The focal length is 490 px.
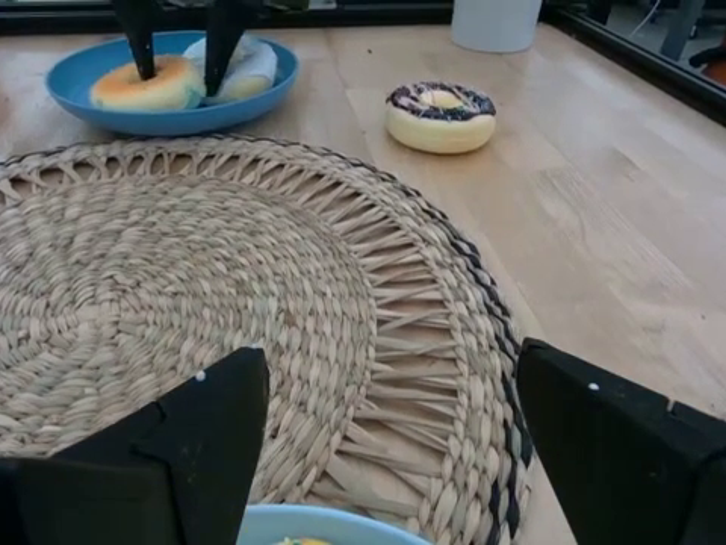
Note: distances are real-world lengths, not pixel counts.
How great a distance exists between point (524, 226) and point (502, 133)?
0.127 m

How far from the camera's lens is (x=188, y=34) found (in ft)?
1.506

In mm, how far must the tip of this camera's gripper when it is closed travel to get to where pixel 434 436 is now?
80

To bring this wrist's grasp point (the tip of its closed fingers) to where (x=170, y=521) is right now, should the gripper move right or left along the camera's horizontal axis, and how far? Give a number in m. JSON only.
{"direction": "left", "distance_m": 0.030}

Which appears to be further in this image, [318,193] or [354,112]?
[354,112]

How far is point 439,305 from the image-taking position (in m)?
0.231

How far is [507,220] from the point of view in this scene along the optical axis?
0.293 meters

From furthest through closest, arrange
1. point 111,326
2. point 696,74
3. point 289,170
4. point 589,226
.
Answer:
1. point 696,74
2. point 289,170
3. point 589,226
4. point 111,326

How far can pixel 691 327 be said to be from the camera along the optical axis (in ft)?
0.755

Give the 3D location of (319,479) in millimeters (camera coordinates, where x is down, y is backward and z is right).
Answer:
(69, -162, -15)

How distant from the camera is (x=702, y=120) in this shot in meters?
0.418

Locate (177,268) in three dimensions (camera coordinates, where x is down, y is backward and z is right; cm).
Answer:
(-0.2, -24.1, -9.3)

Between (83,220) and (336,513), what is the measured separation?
22.4 cm

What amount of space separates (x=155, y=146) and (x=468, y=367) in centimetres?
26.5

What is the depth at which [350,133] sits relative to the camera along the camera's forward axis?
37.6 centimetres

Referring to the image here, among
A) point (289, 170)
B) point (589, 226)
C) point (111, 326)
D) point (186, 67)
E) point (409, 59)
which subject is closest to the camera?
point (111, 326)

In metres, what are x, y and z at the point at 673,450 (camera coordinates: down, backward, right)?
(0.023, -0.063, 0.039)

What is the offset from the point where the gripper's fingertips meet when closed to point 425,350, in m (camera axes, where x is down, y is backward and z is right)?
(0.014, -0.099, 0.019)

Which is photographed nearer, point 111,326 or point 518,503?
point 518,503

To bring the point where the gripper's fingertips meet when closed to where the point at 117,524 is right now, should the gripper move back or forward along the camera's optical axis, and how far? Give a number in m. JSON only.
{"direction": "back", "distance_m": 0.062}

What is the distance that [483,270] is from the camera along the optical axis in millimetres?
251

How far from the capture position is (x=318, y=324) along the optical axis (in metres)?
0.217

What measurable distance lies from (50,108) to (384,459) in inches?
15.83

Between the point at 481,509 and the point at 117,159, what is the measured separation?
11.94 inches

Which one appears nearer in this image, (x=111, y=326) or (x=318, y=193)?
(x=111, y=326)

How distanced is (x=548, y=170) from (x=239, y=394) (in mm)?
315

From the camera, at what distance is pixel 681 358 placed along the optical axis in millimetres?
216
